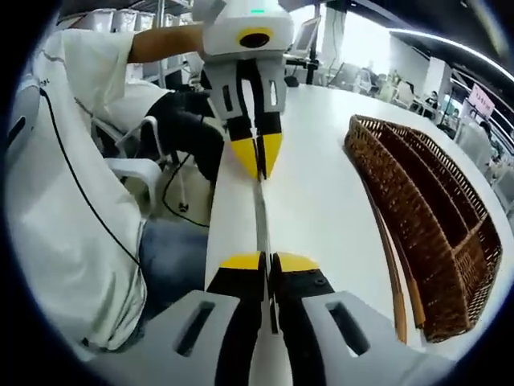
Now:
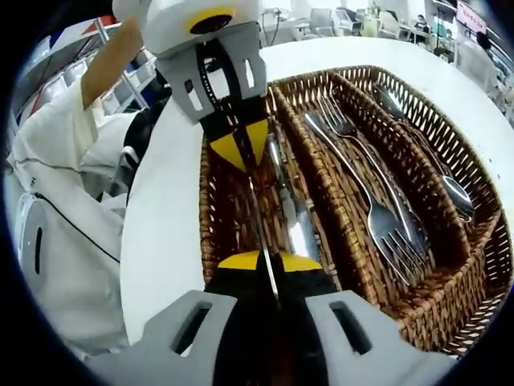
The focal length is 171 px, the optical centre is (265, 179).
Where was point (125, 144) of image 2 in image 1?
[149, 113]
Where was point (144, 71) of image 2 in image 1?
[175, 60]
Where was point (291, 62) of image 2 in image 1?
[356, 108]
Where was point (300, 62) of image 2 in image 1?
[363, 111]
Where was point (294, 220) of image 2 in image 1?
moved
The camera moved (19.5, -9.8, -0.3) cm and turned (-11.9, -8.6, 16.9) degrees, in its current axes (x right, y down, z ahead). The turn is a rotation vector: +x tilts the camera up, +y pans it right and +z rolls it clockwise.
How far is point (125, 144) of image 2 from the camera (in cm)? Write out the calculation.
Same point in image 1: (149, 113)
Lens distortion: too large to triangulate
Estimated depth ≈ 69.0 cm
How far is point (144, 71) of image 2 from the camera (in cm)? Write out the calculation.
Same point in image 1: (175, 60)
Lens distortion: too large to triangulate
Estimated depth ≈ 172.5 cm
